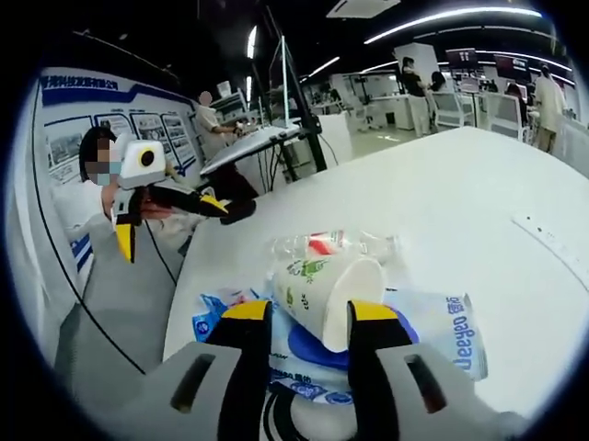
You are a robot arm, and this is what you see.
point (294,359) further than 6 centimetres from cam
Yep
What's nearer the camera in this picture, point (463,148) or point (389,277)?
Point (389,277)
What distance separates point (231,212) from the camera, in centimeters? No need to be exact.
45 centimetres
Looking at this photo, what's the depth of point (159,243), in centimeters? No need to be exact.
33 centimetres
What's the length of the vector from point (463,148) to point (231,212), in centimeters? No need to be exact.
70 centimetres
Depth ordering question: point (443,271) in front of point (369,140) relative to the camera?
Yep
I need the actual distance from point (294,359) to point (159,243), not the on-screen one. I need it in centimeters. No need to be exact.
37 centimetres
